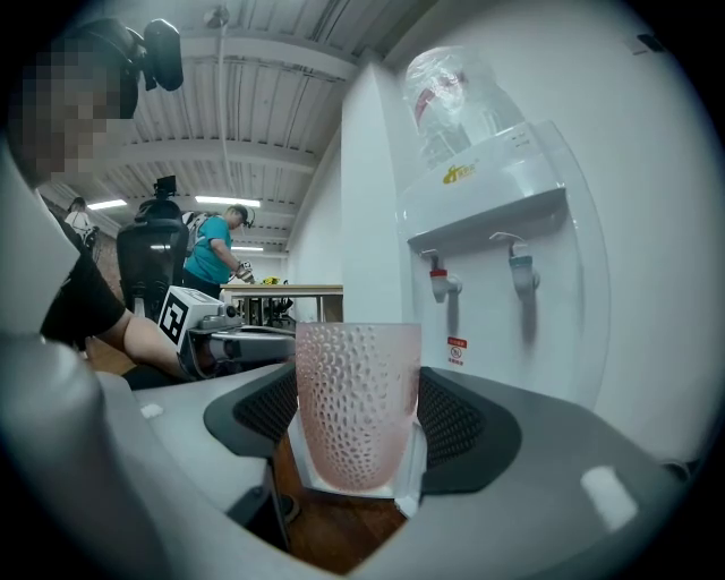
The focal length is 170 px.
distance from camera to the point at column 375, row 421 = 0.07 m
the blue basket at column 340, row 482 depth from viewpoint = no blue basket visible
